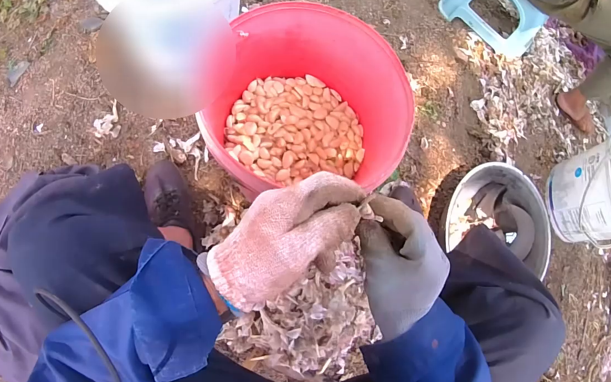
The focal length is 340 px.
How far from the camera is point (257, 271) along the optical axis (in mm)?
258

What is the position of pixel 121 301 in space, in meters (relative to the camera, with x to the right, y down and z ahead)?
(-0.161, 0.098, 0.259)

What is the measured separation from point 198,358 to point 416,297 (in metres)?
0.210

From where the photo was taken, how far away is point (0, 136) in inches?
25.48

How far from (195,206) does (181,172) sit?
0.085 meters

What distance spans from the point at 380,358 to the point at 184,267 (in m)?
0.219

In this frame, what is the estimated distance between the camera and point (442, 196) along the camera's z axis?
836mm

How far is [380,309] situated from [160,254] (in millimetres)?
210

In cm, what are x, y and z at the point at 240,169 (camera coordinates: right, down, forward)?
(-8.0, -2.7, 42.3)

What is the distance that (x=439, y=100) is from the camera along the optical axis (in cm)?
86.8

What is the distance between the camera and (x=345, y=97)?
667mm

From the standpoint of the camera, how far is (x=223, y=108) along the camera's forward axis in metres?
0.649

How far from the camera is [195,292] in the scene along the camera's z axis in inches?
10.33

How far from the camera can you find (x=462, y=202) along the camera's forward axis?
81.5cm

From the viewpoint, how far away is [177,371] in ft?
0.896

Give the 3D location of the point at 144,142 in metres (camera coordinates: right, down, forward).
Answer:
(-0.378, -0.120, 0.741)

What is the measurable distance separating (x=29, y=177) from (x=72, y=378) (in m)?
0.649
